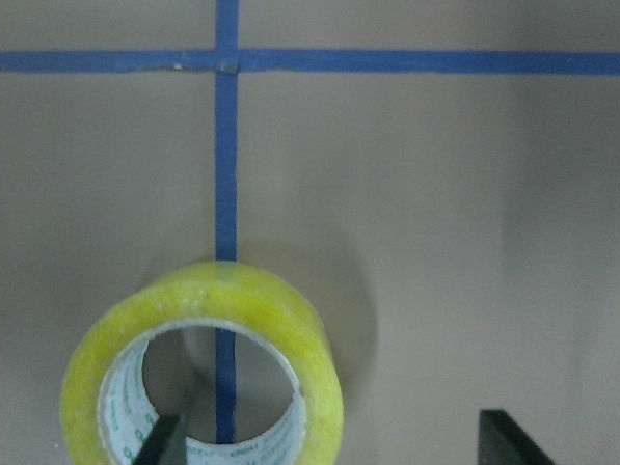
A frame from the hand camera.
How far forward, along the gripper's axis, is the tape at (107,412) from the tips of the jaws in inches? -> That'd be 1.2 inches.
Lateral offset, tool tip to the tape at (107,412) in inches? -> 3.4 inches left.
